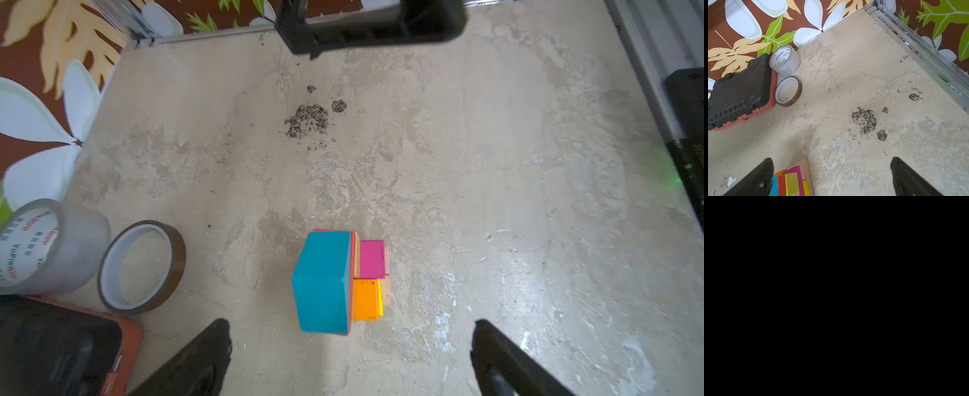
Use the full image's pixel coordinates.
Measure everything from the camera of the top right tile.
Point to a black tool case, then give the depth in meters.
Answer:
(739, 93), 0.347 meters

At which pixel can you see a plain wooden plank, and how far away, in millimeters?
(809,178), 237 millimeters

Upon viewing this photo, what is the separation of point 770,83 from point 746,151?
0.197 metres

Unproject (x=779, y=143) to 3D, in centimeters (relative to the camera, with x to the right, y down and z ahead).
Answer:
(-15.4, 11.2, 29.9)

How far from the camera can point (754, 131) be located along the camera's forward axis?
1.129 feet

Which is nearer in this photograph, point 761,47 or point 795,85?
point 795,85

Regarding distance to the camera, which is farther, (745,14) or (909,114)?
(745,14)

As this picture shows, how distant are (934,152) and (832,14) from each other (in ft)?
1.518

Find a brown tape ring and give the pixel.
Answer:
[798,93]

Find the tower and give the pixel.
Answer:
(793,185)

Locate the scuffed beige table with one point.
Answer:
(845,74)

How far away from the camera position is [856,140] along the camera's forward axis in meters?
0.245

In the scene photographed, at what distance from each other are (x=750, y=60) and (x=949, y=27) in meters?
0.565

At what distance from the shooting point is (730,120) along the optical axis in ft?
1.135

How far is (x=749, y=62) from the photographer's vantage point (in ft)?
1.314

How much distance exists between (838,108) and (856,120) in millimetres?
52

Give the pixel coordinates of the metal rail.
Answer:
[932,54]

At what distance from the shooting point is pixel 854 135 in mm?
249

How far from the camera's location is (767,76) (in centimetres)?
35.9

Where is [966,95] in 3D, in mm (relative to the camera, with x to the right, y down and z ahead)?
(237, -4, 236)

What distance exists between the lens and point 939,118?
0.714ft

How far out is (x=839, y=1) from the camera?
0.403 meters

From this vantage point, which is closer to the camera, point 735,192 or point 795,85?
point 735,192
